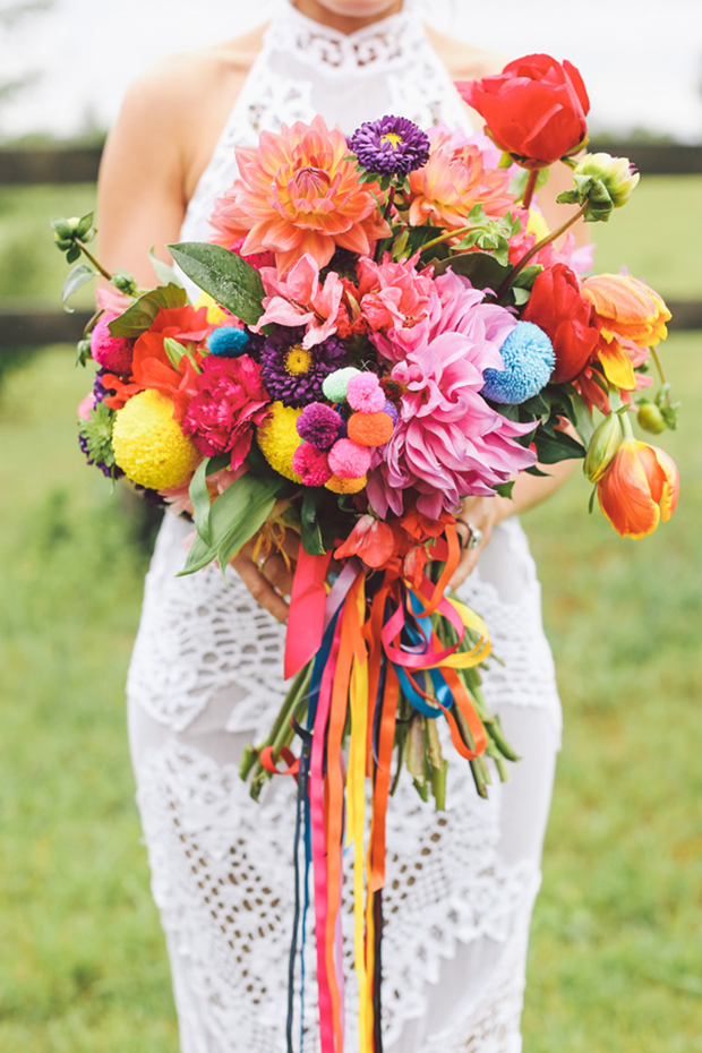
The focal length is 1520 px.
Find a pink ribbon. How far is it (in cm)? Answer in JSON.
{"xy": [306, 611], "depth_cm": 117.5}
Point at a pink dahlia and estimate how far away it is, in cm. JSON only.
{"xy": [450, 410], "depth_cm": 103.9}
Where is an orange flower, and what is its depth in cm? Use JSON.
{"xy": [300, 198], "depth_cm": 104.5}
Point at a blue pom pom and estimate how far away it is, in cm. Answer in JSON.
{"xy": [521, 366], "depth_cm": 105.6}
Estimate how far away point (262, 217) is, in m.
1.069
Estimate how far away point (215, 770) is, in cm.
143.4
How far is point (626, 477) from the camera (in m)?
1.070
